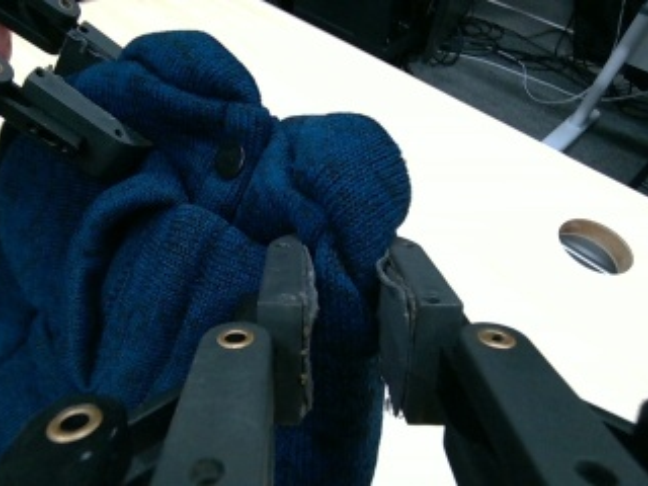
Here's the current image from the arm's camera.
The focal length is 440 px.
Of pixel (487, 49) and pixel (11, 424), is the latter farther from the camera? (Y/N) N.
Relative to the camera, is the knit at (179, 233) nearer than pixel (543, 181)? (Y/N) Y.
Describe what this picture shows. Black robot grippers are around a dark blue knitted garment on a pale table, with cables on the floor in the background.
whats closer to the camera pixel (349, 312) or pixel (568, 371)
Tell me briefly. Pixel (349, 312) is nearer the lens.
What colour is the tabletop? The tabletop is a pale, off-white colour.
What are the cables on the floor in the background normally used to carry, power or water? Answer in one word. Power
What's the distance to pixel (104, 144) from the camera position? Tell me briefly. Its depth is about 0.134 metres.
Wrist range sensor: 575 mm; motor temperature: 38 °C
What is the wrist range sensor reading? It reads 575 mm.
